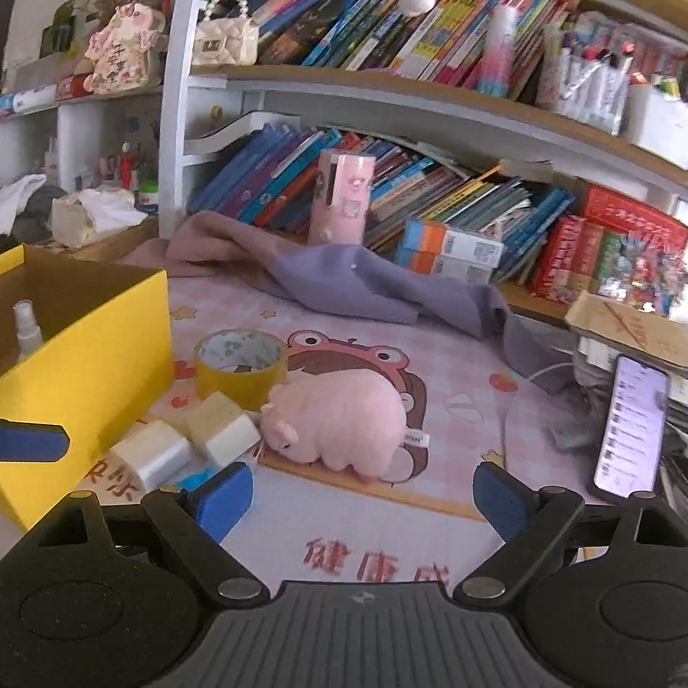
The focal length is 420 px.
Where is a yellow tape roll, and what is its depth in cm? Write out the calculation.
Location: (231, 349)
Opposite edges: (195, 367), (286, 372)
Size in the image = sqrt((286 - 195)^2 + (372 - 367)^2) = 91 px
Real size ≈ 8.2 cm
Distance from the camera = focal length * real size / size in the image = 420 * 8.2 / 91 = 37.8 cm
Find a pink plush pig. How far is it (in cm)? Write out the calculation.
Location: (345, 419)
Opposite edges: (269, 398), (404, 435)
Size in the image = sqrt((404 - 269)^2 + (435 - 398)^2) = 140 px
Real size ≈ 10.4 cm
Distance from the camera = focal length * real size / size in the image = 420 * 10.4 / 140 = 31.2 cm
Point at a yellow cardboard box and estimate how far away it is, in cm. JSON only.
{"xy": [104, 364], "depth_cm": 26.7}
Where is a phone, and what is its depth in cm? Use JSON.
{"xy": [638, 406], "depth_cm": 35.5}
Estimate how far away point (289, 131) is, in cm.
59.6
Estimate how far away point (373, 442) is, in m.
0.291
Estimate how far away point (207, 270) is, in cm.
58.0
